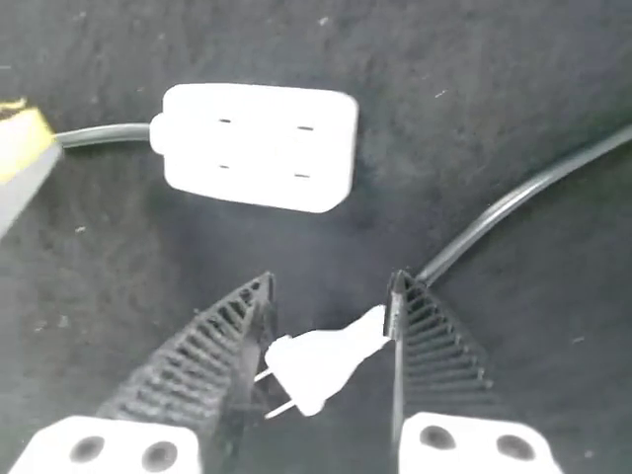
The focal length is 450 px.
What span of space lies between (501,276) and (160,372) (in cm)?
9.4

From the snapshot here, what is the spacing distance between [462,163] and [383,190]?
0.02 meters

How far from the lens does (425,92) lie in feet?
0.40

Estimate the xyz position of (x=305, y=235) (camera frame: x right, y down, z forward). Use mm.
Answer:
(-1, 2, 137)

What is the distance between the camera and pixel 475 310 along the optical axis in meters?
0.13

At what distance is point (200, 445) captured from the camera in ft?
0.25

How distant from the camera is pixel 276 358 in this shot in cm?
14.1

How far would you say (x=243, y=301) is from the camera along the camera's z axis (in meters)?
0.11

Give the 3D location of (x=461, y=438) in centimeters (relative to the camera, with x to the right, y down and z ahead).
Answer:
(2.5, 3.4, 7.4)

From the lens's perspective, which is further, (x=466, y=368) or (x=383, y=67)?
(x=383, y=67)

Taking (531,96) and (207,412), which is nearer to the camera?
(207,412)

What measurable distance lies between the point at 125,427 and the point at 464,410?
60 millimetres

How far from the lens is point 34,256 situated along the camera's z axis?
15.9 cm

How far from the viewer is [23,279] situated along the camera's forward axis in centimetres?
16.2

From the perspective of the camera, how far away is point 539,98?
117 mm

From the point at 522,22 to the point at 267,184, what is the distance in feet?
0.25

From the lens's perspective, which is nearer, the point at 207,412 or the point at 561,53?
the point at 207,412

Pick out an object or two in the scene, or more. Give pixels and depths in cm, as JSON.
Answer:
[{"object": "outlet block", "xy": [258, 147], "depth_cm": 11.5}, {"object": "loose two-prong plug", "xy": [321, 368], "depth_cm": 13.6}]
